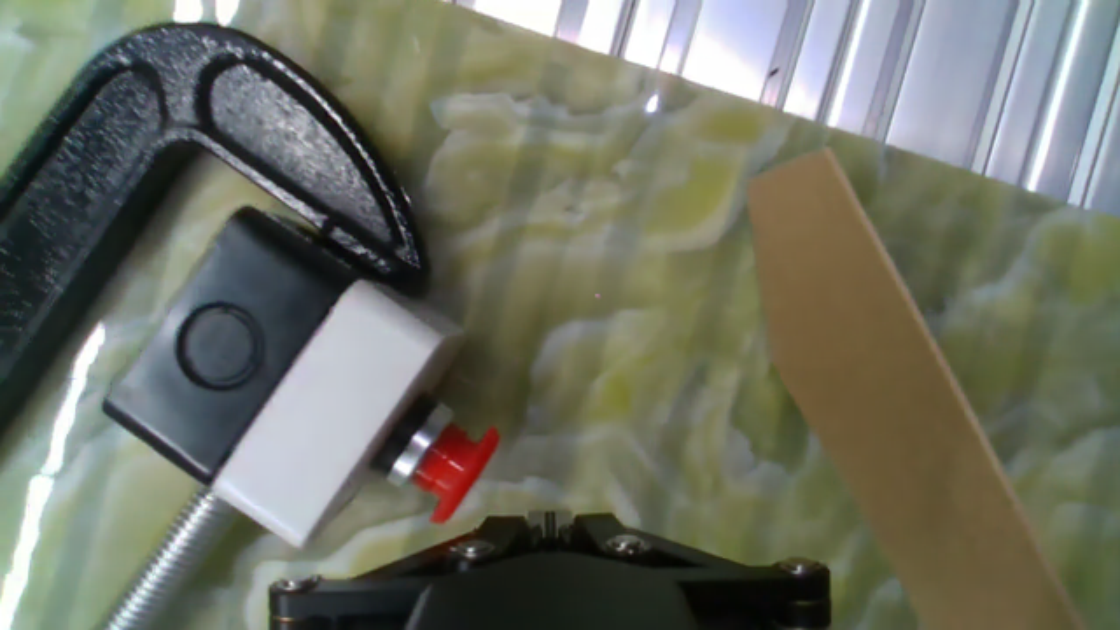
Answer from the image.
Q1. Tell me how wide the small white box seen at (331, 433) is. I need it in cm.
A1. About 3.3 cm.

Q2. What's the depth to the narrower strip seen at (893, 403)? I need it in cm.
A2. About 23.0 cm.

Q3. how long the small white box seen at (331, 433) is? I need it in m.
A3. About 0.074 m.

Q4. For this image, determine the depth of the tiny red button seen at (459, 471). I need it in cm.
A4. About 24.5 cm.

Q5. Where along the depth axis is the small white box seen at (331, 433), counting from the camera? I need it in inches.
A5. About 8.7 in.

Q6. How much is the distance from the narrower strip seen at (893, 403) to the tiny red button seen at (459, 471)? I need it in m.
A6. About 0.131 m.

